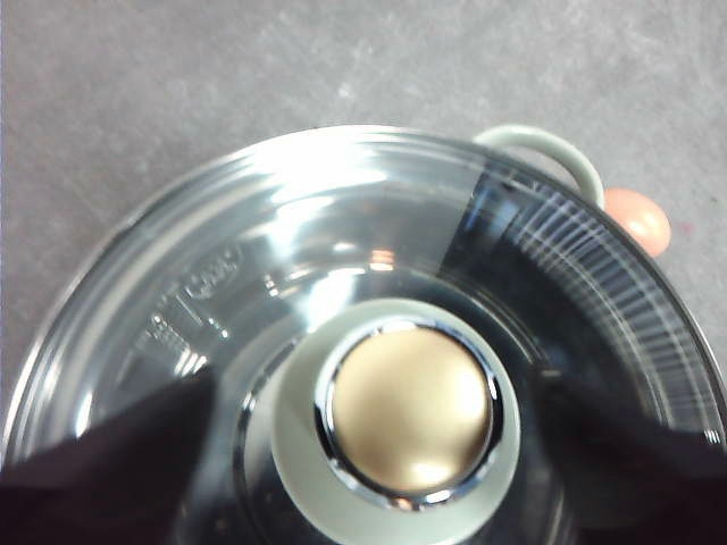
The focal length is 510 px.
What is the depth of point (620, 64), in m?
0.420
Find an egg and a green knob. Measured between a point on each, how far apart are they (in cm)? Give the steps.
Egg: at (638, 217), depth ≈ 33.0 cm
Green knob: at (298, 436), depth ≈ 14.2 cm
Difference across the image ≈ 20.7 cm
Depth difference = 33.0 − 14.2 = 18.8 cm
Distance = √(difference across the image² + depth difference²) = √(20.7² + 18.8²) = 28.0 cm
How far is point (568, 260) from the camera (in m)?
0.221
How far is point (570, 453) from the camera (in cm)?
11.0
